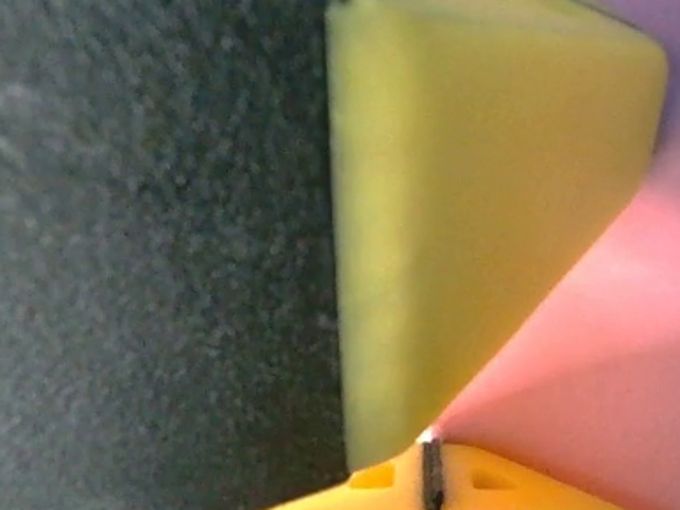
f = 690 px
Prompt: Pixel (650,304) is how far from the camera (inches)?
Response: 2.8 inches

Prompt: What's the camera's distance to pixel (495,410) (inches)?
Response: 3.5 inches

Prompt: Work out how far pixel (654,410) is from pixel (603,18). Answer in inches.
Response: 1.7 inches

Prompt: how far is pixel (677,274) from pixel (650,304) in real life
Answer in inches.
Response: 0.2 inches

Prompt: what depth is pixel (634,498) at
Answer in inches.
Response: 3.0 inches

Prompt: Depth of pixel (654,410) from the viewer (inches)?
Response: 2.8 inches

